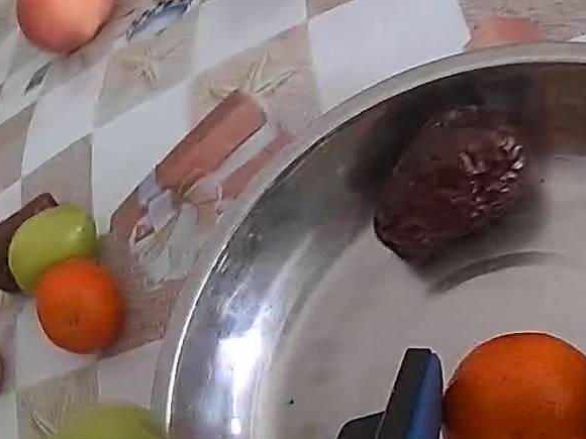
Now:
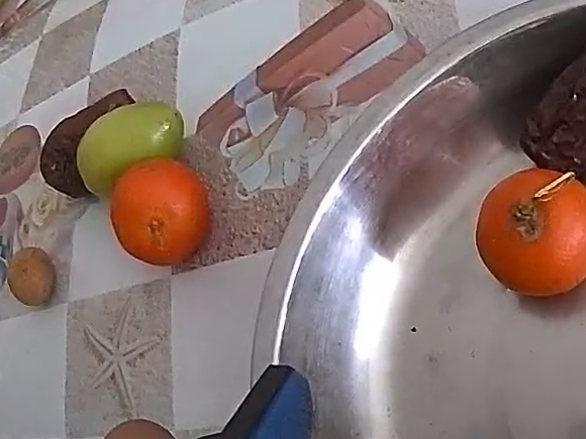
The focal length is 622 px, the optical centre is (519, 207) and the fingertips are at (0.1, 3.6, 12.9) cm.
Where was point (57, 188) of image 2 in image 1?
out of view
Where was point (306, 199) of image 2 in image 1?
[183, 294]
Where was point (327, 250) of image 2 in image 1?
[206, 338]
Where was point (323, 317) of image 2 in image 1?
[208, 397]
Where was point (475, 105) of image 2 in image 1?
[330, 192]
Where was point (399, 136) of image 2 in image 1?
[261, 229]
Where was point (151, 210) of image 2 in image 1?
[67, 307]
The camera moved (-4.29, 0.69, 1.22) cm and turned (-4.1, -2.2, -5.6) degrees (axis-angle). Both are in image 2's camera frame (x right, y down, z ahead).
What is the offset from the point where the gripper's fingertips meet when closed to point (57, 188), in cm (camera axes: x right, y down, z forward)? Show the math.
Same point in image 1: out of view, so can't triangulate
Depth ~ 22.2 cm
Right of the camera ~ -20.7 cm
Down from the camera ~ -0.9 cm
Offset = (right, down, depth) - fingertips = (-20.7, -0.9, 22.2) - (0.1, 3.6, 12.9) = (-20.8, -4.5, 9.3) cm
Would the fingertips close on that exact spot? no
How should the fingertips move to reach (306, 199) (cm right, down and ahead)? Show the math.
Same point in image 1: (183, 294)
Lens distortion: too large to triangulate
Depth ~ 17.9 cm
Right of the camera ~ -6.4 cm
Down from the camera ~ -0.3 cm
Offset = (right, down, depth) - fingertips = (-6.4, -0.3, 17.9) - (0.1, 3.6, 12.9) = (-6.5, -3.9, 5.0) cm
Would the fingertips close on that exact spot? no
